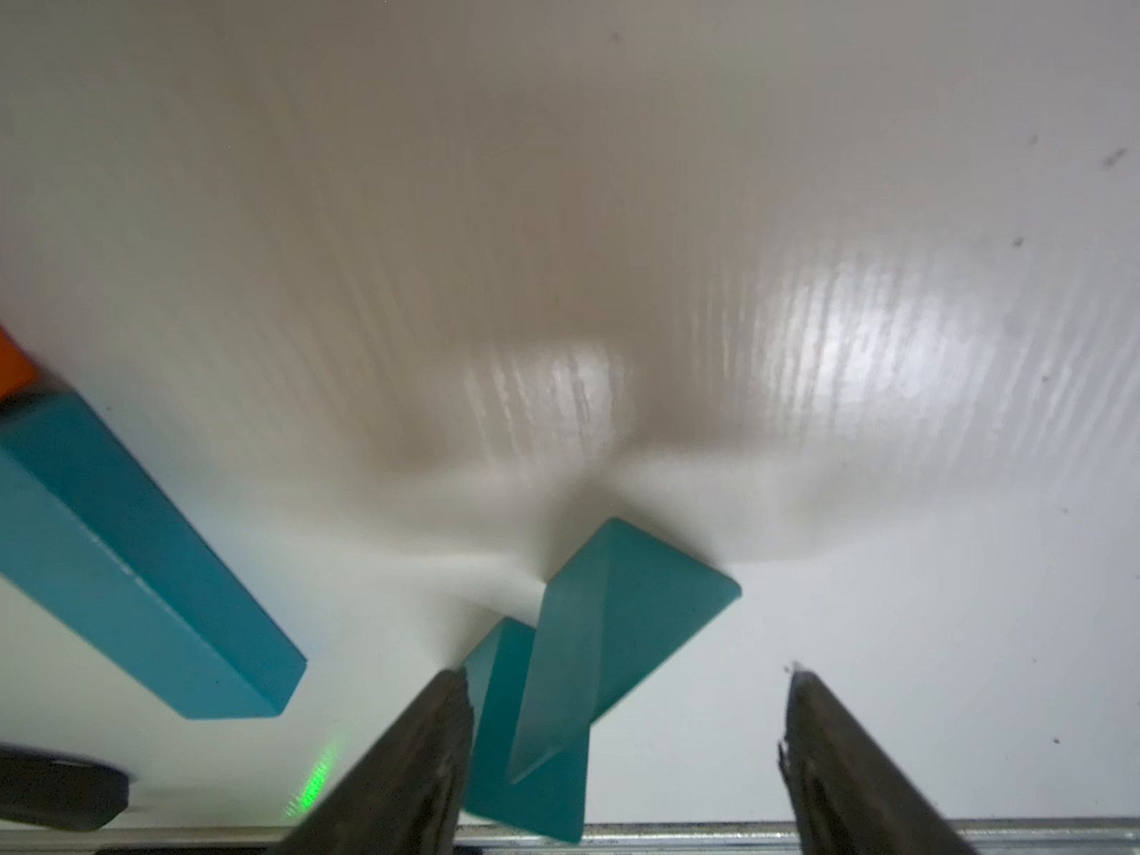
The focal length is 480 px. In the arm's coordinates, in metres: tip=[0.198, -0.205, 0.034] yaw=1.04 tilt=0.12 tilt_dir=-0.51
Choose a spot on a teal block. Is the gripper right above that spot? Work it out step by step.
Teal block: at (65, 526)
Going straight down, the gripper lands at: (626, 581)
Error right in the picture ≈ -0.106 m
Error up in the picture ≈ 0.031 m
Picture right, in the arm's axes = (cos(yaw), sin(yaw)) = (cos(1.04), sin(1.04)) = (0.506, 0.862)
Picture up, in the arm's axes = (-sin(yaw), cos(yaw)) = (-0.862, 0.506)
Move = error right · picture right + error up · picture up = -0.106 · (0.506, 0.862) + 0.031 · (-0.862, 0.506) = (-0.080, -0.076) m
Goal = tip + move = (0.198, -0.205) + (-0.080, -0.076) = (0.118, -0.281) m
Length of the move = √((-0.080)² + (-0.076)²) = 0.110 m
Lined up (within 0.02 m)? 0.110 ≥ 0.02, so no
